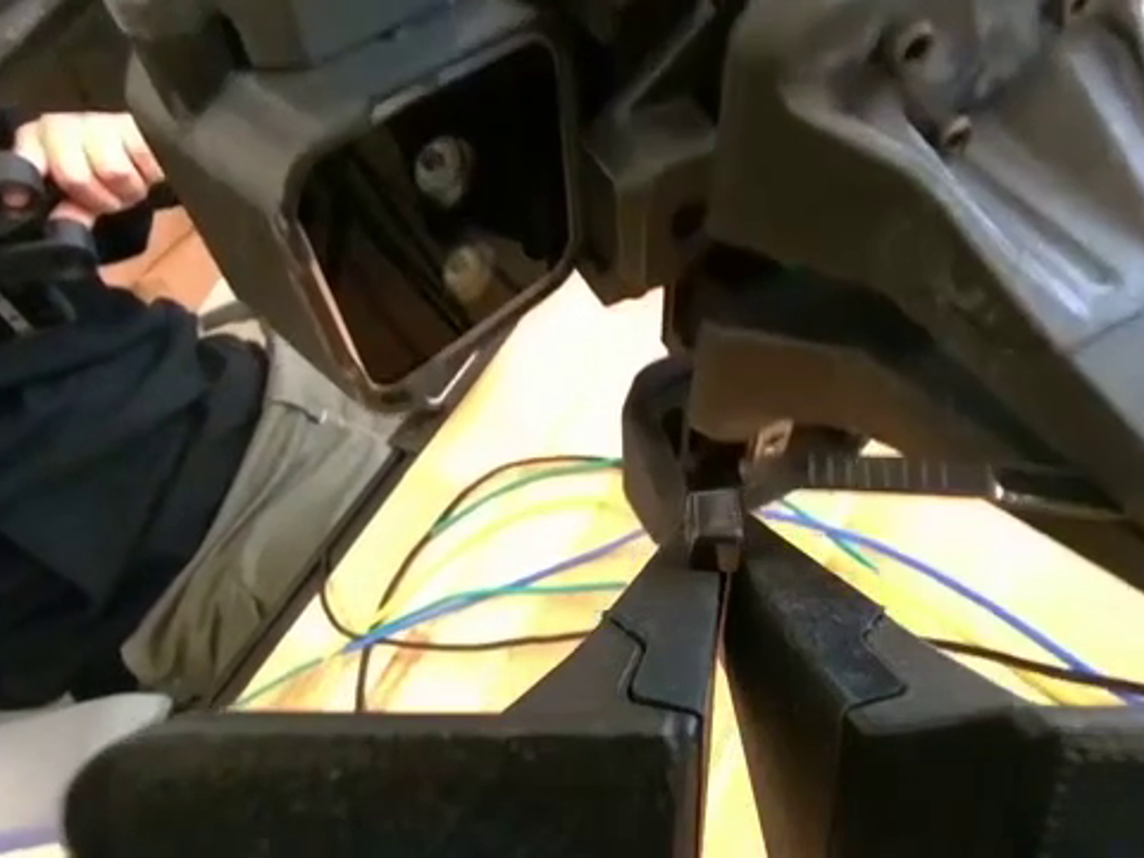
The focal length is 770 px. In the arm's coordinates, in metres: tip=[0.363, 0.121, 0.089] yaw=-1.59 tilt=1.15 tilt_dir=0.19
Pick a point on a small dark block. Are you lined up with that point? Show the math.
Small dark block: pixel (711, 511)
Spot straight below the gripper: (923, 786)
Gap right in the picture ≈ 0.000 m
Gap up in the picture ≈ -0.001 m
Picture right, in the arm's axes = (cos(yaw), sin(yaw)) = (cos(-1.59), sin(-1.59)) = (-0.019, -1.000)
Picture up, in the arm's axes = (-sin(yaw), cos(yaw)) = (1.000, -0.019)
Move = gap right × picture right + gap up × picture up = 0.000 × (-0.019, -1.000) + (-0.001) × (1.000, -0.019) = (-0.001, 0.000) m
Target = tip + move = (0.363, 0.121) + (-0.001, 0.000) = (0.362, 0.121) m
Distance to move = √((-0.001)² + 0.000²) = 0.001 m
Lined up (within 0.02 m)? 0.001 < 0.02, so yes
